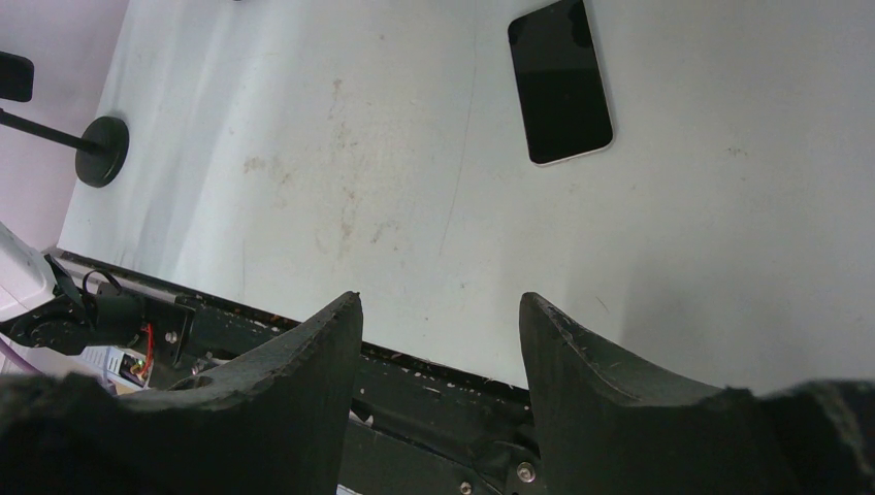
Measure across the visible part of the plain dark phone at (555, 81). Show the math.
Real span ≈ 6.8 cm
Endpoints: (518, 89), (599, 72)
Apparent span = √((599 - 518)² + (89 - 72)²) = 83 px
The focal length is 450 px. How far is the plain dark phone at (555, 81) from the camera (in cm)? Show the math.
Distance from the camera = focal length × real span / apparent span = 450 × 6.8 / 83 = 36.9 cm
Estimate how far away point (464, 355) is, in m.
0.39
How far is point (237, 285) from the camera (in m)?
0.52
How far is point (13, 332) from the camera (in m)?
0.43
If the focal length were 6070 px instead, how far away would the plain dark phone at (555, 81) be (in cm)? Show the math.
Distance from the camera = focal length × real span / apparent span = 6070 × 6.8 / 83 = 497.3 cm
